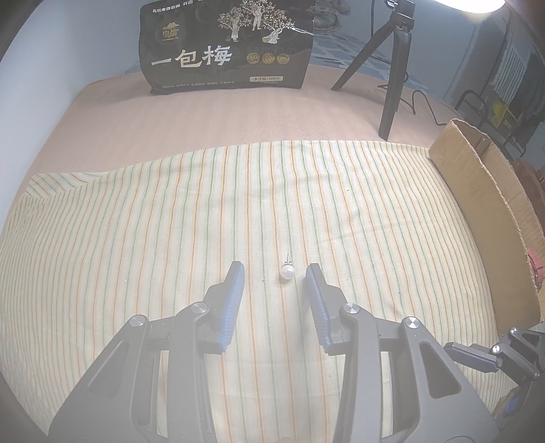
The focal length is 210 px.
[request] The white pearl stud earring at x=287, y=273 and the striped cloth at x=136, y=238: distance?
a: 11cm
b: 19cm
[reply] a
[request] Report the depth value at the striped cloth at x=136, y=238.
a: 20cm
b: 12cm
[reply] b
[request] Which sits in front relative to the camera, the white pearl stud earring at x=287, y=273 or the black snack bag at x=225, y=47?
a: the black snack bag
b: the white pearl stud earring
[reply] b
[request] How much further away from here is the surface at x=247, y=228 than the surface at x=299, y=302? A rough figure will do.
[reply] 2cm
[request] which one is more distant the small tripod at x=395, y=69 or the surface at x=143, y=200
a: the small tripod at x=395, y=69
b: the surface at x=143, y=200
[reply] a
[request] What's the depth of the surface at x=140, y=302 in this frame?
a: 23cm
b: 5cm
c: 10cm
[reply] c
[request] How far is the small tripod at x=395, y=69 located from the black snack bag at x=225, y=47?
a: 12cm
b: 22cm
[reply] b
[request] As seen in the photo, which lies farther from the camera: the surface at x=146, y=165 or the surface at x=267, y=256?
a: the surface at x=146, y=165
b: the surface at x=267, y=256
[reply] a
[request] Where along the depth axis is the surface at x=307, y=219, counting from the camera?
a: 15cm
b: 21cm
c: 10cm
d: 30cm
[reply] a
